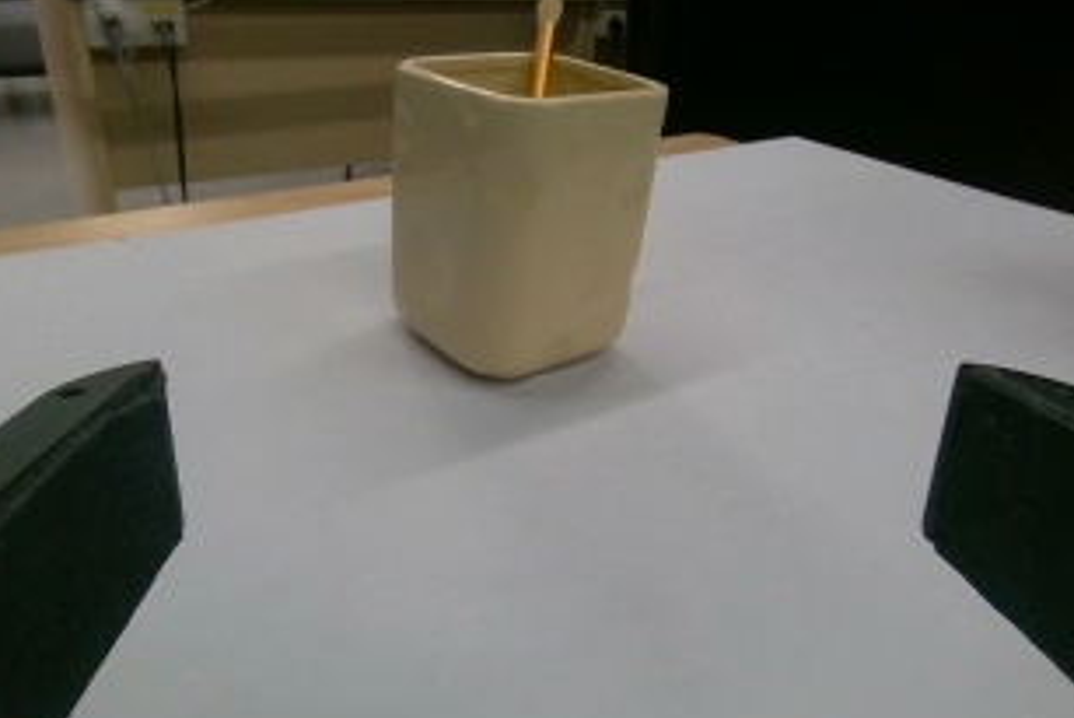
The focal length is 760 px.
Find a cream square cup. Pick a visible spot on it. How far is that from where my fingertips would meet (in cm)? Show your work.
Where the fingertips would meet: at (540, 392), depth ≈ 11.2 cm
Cream square cup: at (519, 173), depth ≈ 25.9 cm
Ahead = object depth - fingertip depth = 25.9 - 11.2 = 14.7 cm
Right of the fingertips ≈ 0.6 cm
Down from the fingertips ≈ -7.2 cm
Straight-line distance = √(ahead² + right² + down²) = √(14.7² + 0.6² + (-7.2)²) = 16.4 cm
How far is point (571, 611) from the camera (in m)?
0.212
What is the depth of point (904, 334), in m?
0.371
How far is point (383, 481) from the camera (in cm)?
25.5
